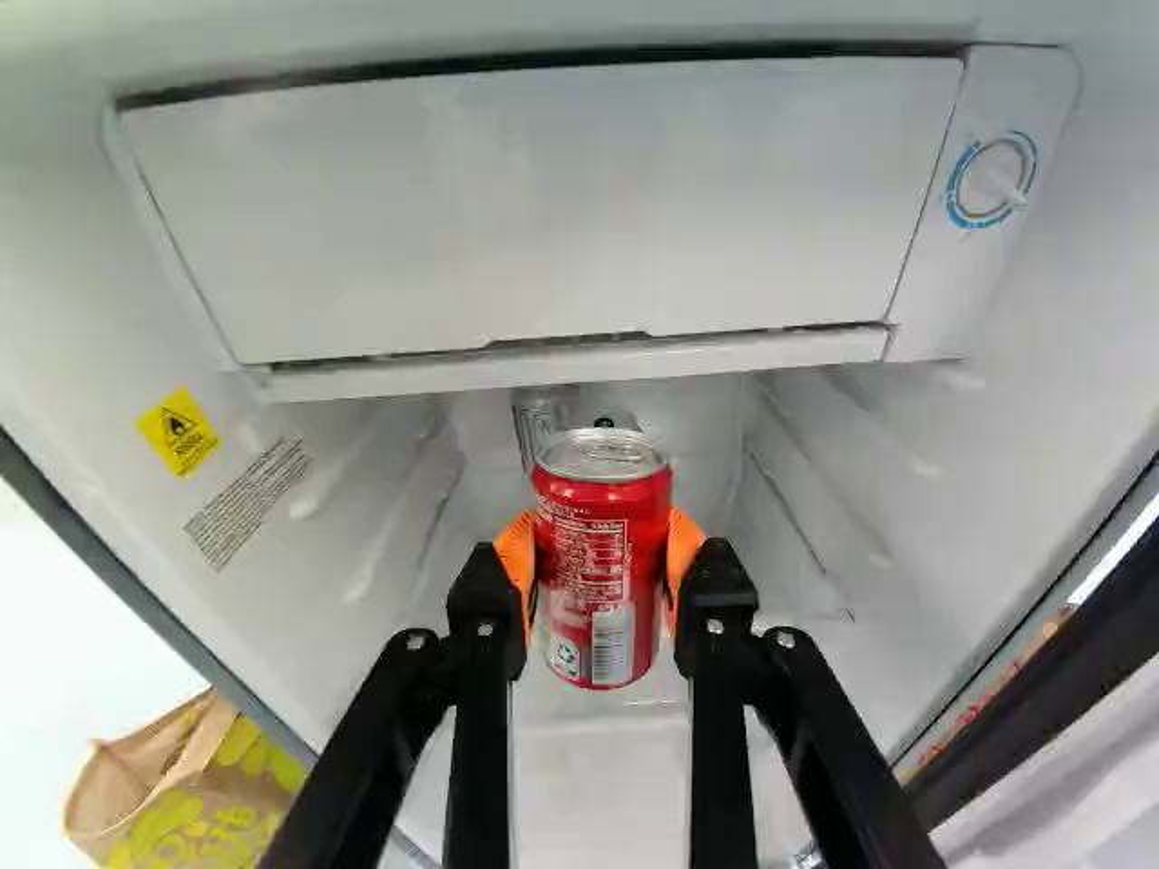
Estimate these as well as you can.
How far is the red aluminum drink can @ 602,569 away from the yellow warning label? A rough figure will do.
Approximately 8 inches.
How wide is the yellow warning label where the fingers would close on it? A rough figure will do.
Approximately 1 inch.
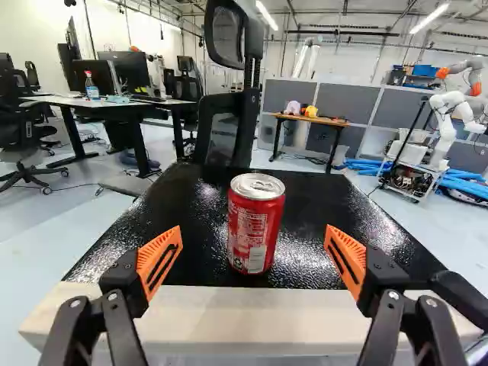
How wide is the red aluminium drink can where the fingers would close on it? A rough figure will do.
Approximately 2 inches.
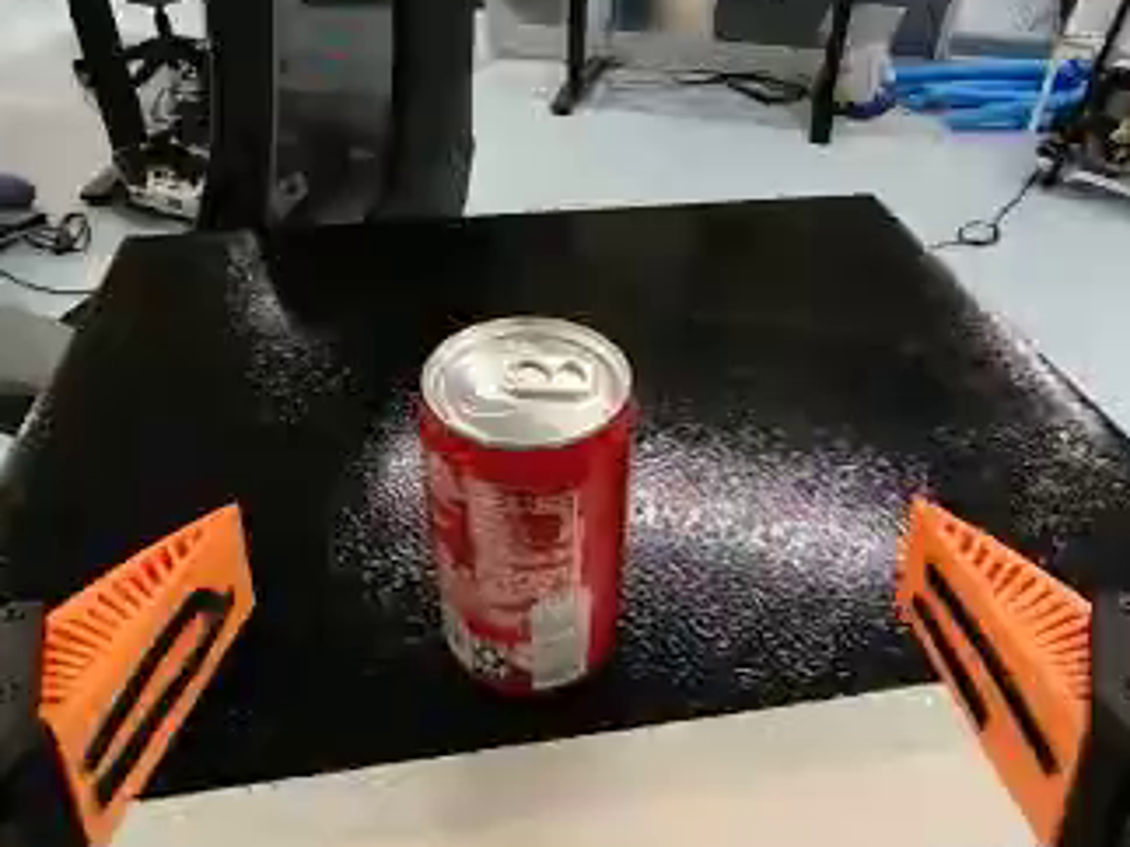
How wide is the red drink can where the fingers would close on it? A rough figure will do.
Approximately 2 inches.
